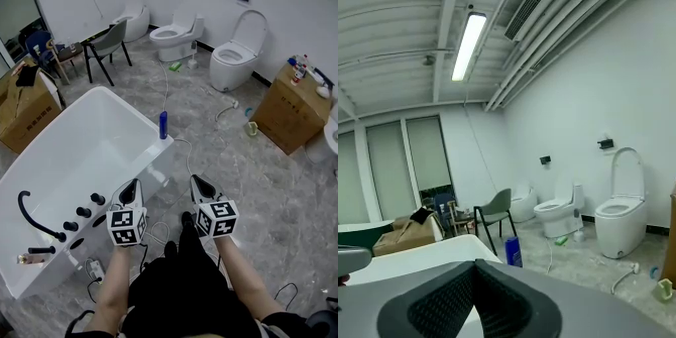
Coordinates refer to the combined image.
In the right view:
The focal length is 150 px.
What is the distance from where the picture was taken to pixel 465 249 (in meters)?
0.918

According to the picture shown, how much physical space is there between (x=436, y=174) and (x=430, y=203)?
0.631 m

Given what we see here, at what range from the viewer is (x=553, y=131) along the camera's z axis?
249.5cm

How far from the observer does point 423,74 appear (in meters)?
2.111

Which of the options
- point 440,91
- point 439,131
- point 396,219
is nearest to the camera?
point 396,219

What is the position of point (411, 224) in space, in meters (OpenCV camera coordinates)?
(-1.040, 0.604, 1.386)

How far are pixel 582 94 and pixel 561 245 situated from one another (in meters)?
1.905

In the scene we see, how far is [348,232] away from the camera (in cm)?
138.7

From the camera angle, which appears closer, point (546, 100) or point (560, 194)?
point (560, 194)

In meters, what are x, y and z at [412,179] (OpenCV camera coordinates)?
(-1.849, 0.170, 2.617)

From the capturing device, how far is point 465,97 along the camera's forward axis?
3086 mm

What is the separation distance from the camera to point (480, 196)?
10.435 feet

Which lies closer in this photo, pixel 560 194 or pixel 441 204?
pixel 560 194

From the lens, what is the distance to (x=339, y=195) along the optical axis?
187.8 centimetres

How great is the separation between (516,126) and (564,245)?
98.42 inches

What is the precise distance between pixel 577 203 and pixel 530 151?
1429 mm

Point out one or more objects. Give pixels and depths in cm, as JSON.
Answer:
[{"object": "bottle", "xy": [512, 252], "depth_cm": 41.9}]

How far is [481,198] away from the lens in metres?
3.182
